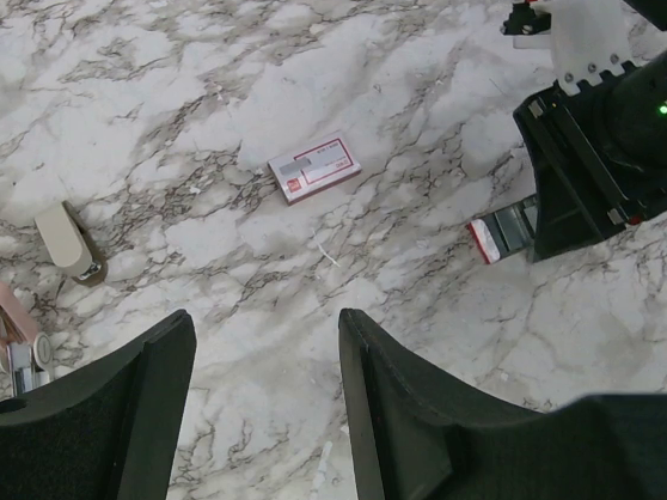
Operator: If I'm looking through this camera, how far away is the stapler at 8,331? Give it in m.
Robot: 0.322 m.
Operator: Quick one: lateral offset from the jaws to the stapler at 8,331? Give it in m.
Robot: Left by 0.186 m.
